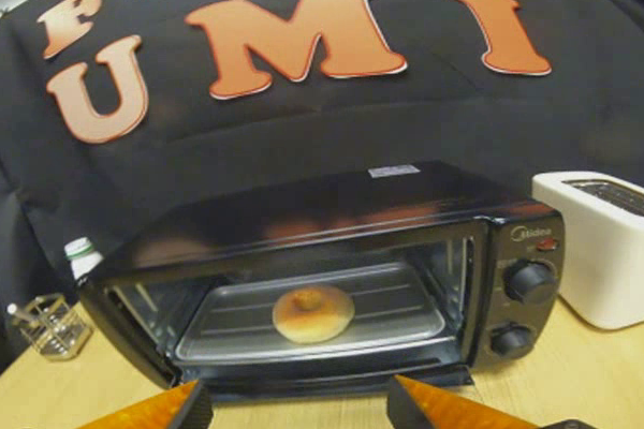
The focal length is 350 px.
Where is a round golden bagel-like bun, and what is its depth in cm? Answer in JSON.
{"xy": [312, 313], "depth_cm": 30.0}
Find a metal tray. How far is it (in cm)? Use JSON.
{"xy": [244, 327], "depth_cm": 33.2}
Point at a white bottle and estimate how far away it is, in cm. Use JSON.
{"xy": [83, 256], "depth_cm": 39.6}
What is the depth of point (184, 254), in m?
0.24
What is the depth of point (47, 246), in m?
0.73
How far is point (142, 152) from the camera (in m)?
0.62
